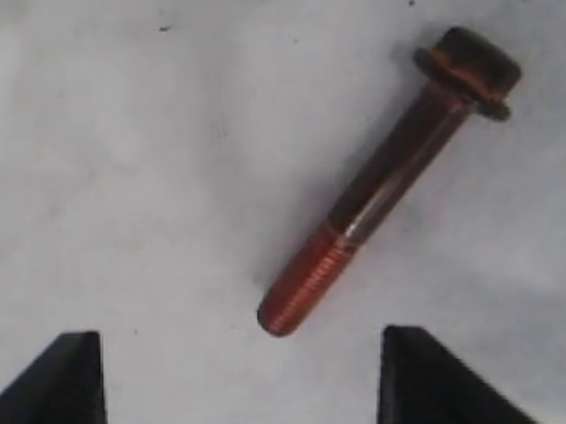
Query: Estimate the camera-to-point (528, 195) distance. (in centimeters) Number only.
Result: 15.5
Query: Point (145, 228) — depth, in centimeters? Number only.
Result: 17.7
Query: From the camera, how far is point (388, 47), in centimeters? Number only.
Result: 15.5
